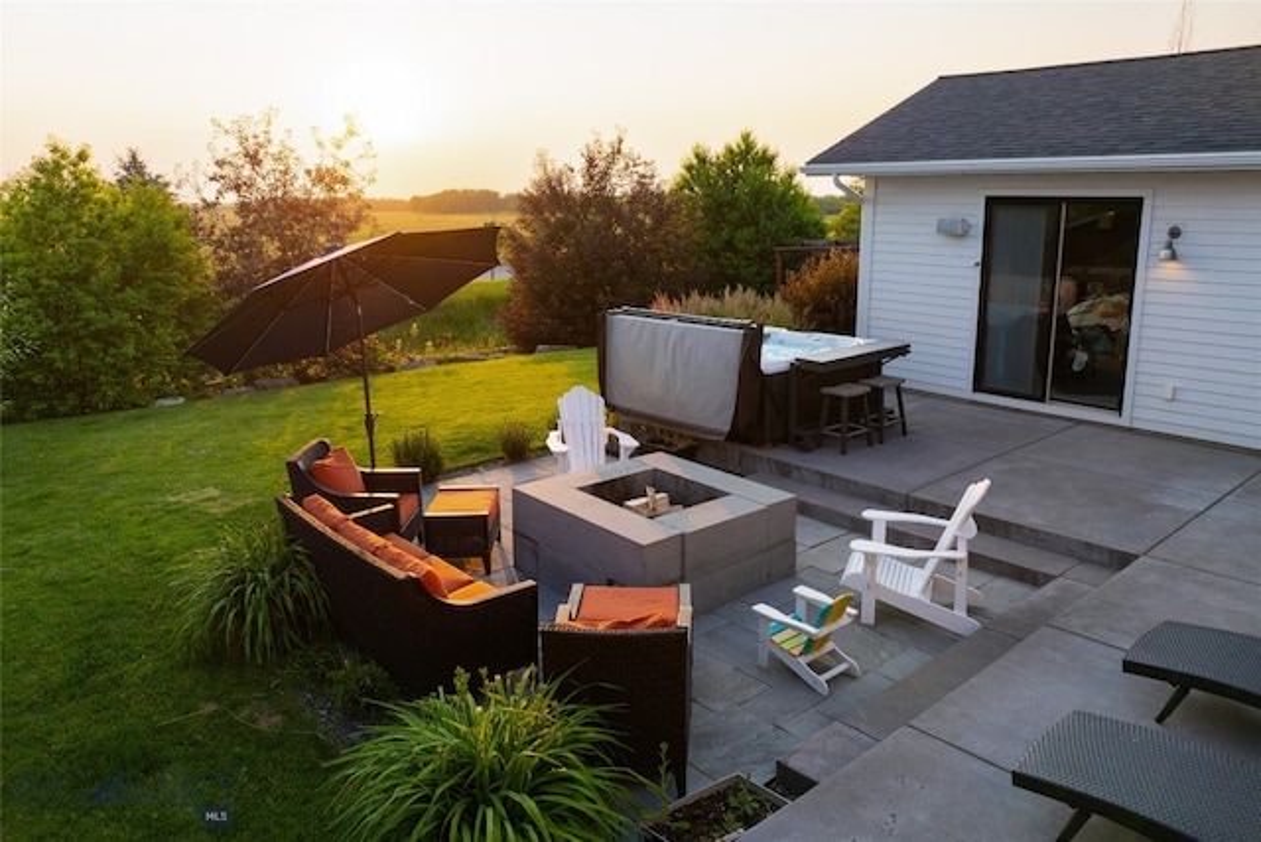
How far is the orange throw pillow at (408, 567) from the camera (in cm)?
414.1
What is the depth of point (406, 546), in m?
5.145
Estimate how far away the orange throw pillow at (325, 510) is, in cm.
478.9
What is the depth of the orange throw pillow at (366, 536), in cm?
450.2
